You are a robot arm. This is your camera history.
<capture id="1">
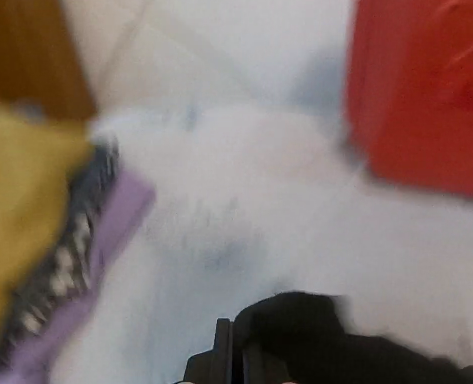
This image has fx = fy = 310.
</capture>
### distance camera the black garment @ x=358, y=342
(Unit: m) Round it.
about 0.16 metres

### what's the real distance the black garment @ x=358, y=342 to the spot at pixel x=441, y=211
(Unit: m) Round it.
about 0.18 metres

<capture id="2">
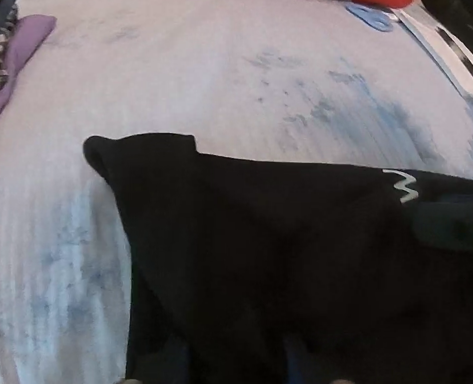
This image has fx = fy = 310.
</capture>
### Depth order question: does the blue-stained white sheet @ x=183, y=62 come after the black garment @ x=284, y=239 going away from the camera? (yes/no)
yes

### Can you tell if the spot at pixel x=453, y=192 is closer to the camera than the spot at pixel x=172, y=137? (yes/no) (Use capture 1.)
yes

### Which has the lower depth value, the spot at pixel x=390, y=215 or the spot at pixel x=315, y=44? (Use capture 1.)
the spot at pixel x=390, y=215

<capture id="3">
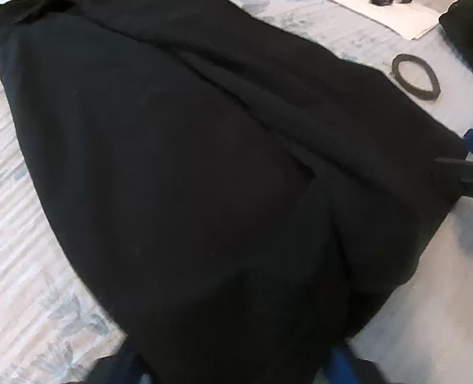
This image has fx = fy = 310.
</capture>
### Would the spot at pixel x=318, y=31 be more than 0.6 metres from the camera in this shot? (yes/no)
no

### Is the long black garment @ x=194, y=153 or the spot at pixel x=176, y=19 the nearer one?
the long black garment @ x=194, y=153

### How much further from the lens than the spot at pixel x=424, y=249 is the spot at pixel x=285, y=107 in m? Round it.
about 0.03 metres

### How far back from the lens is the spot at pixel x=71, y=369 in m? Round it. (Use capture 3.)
about 0.10 metres

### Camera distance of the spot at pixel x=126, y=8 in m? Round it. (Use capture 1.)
about 0.46 metres

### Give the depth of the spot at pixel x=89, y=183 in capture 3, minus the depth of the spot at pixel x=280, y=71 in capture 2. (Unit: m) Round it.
-0.10 metres

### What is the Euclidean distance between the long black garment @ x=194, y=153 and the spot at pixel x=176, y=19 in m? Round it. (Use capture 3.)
about 0.15 metres

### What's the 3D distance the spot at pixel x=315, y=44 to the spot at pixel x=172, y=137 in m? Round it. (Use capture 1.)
about 0.29 metres

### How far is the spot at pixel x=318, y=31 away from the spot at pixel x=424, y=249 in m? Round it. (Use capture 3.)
about 0.22 metres

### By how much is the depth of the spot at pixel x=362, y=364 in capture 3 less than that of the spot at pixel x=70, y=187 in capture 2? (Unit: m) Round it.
0.08 metres

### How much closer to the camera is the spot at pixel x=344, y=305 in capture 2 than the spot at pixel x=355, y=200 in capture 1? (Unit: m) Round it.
0.15 metres

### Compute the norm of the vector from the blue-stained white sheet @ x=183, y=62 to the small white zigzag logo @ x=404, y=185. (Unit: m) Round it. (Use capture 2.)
about 0.18 metres

